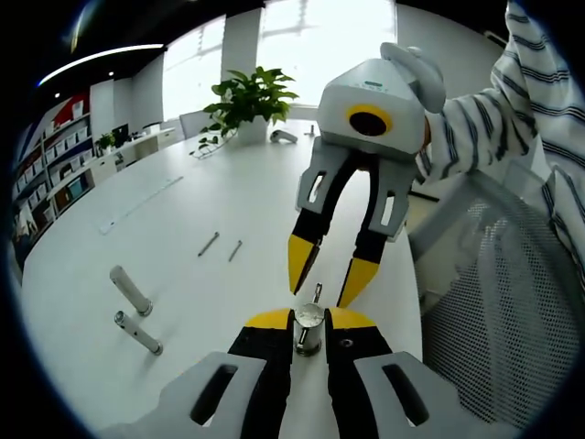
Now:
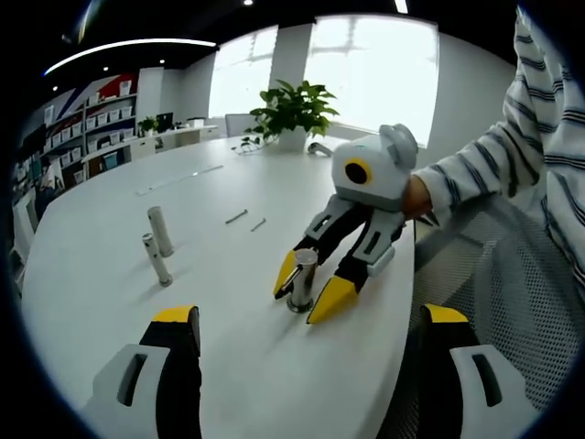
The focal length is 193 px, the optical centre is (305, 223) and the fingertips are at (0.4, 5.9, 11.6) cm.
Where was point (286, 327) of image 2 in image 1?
[301, 372]
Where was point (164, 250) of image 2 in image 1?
[141, 309]
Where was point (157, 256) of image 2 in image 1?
[137, 331]
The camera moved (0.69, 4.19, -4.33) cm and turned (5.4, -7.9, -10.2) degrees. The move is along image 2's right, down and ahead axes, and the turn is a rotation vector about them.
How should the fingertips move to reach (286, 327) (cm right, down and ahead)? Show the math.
Match in image 1: (301, 372)
Lens distortion: too large to triangulate
Depth by eye ~ 15.9 cm
Right of the camera ~ -1.8 cm
Down from the camera ~ 9.6 cm
Offset = (right, down, depth) - fingertips = (-1.8, 9.6, 15.9) - (0.4, 5.9, 11.6) = (-2.2, 3.7, 4.3) cm
Between the fingers? no
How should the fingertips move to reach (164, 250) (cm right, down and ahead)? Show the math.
Match in image 1: (141, 309)
Lens distortion: too large to triangulate
Depth by eye ~ 20.2 cm
Right of the camera ~ -18.5 cm
Down from the camera ~ 3.6 cm
Offset = (right, down, depth) - fingertips = (-18.5, 3.6, 20.2) - (0.4, 5.9, 11.6) = (-18.9, -2.3, 8.6) cm
Between the fingers? no
